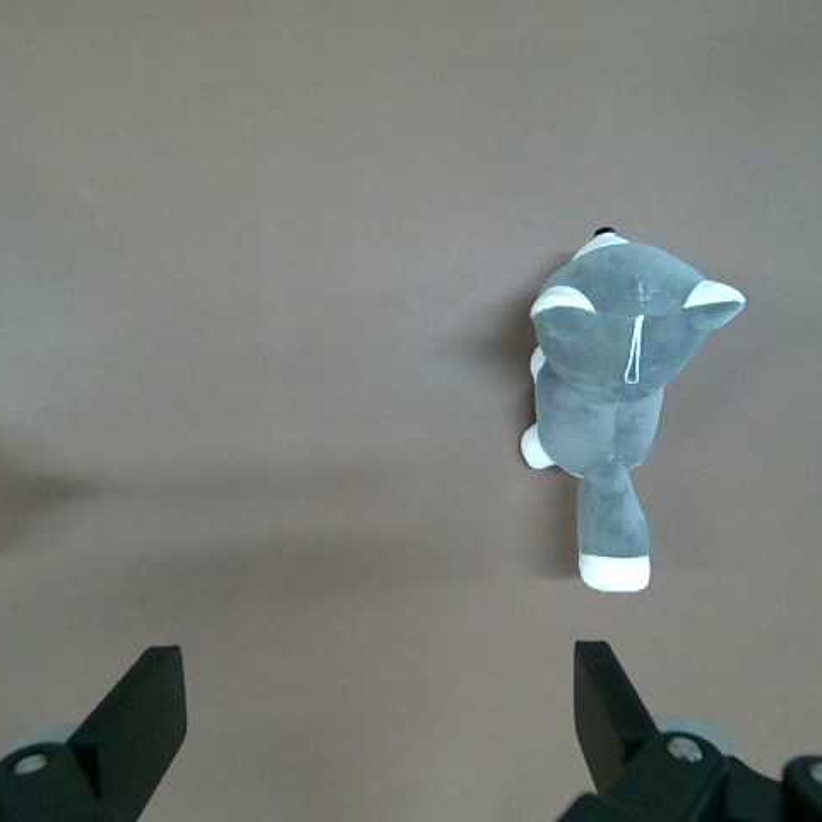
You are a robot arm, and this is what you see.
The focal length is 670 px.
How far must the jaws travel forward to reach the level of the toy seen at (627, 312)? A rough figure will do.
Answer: 0.28 m
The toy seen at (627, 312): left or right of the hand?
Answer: right
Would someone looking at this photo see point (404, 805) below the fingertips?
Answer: yes
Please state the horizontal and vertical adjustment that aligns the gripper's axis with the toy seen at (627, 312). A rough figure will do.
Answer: right by 0.15 m, then up by 0.09 m
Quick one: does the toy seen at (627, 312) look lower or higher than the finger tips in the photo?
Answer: higher
